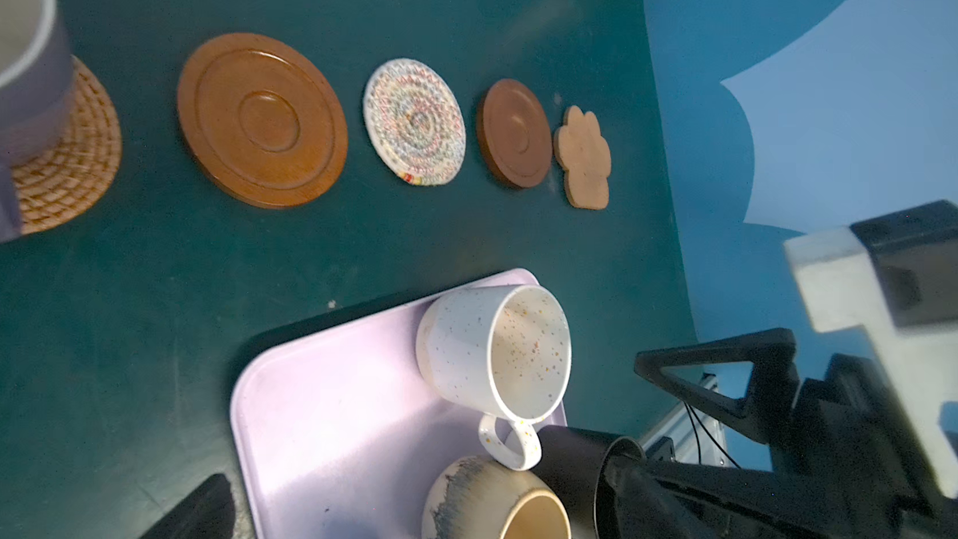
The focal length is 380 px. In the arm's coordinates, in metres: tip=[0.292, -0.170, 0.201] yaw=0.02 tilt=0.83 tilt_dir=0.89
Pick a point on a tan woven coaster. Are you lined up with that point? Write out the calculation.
Tan woven coaster: pixel (67, 168)
Spot straight below the gripper: (251, 389)
Gap right in the picture ≈ -0.096 m
Gap up in the picture ≈ 0.114 m
Picture right, in the arm's axes = (cos(yaw), sin(yaw)) = (cos(0.02), sin(0.02)) = (1.000, 0.020)
Picture up, in the arm's axes = (-sin(yaw), cos(yaw)) = (-0.020, 1.000)
Move = gap right × picture right + gap up × picture up = -0.096 × (1.000, 0.020) + 0.114 × (-0.020, 1.000) = (-0.098, 0.112) m
Target = tip + move = (0.292, -0.170) + (-0.098, 0.112) = (0.194, -0.058) m
Length of the move = √((-0.098)² + 0.112²) = 0.149 m
Lined up (within 0.02 m)? 0.149 ≥ 0.02, so no
